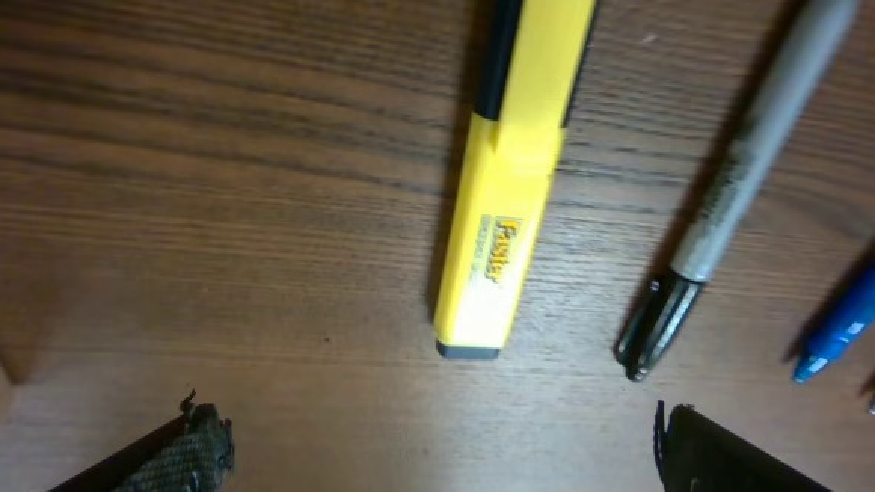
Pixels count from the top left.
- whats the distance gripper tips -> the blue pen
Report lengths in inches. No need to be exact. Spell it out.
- seven inches
